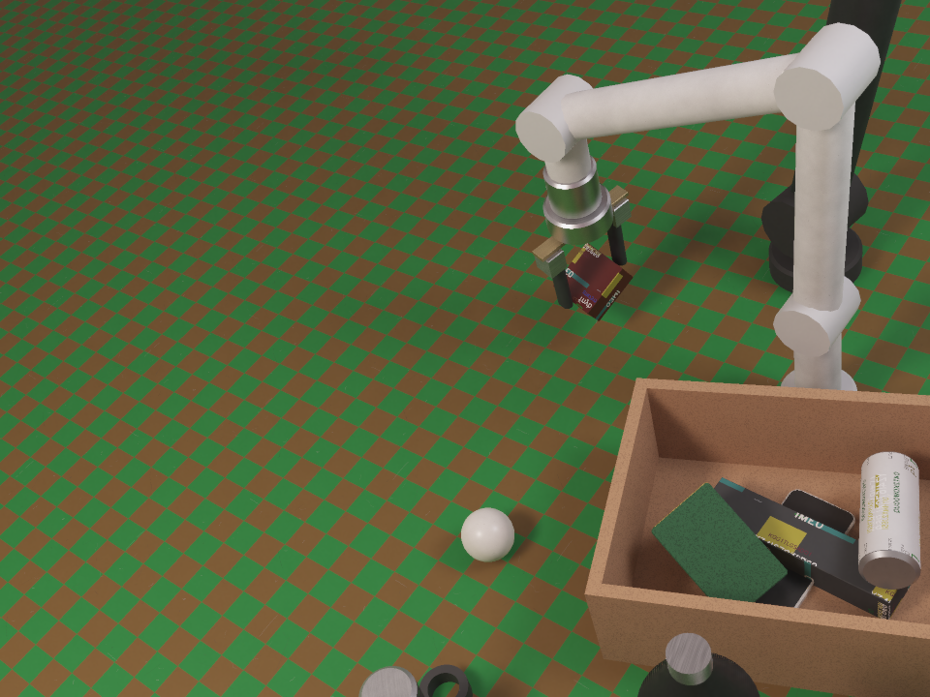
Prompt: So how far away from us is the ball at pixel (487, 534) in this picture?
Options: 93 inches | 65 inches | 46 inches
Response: 46 inches

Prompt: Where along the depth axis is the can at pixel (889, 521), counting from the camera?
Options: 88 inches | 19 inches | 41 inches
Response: 41 inches

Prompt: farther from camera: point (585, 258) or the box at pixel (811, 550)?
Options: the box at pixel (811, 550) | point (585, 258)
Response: point (585, 258)

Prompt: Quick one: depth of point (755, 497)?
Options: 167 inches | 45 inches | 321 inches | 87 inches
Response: 45 inches

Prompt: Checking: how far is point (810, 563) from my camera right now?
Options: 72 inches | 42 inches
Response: 42 inches

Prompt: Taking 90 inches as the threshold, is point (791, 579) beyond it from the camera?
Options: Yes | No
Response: No

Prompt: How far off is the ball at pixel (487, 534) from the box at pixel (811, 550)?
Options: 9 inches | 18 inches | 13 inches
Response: 13 inches

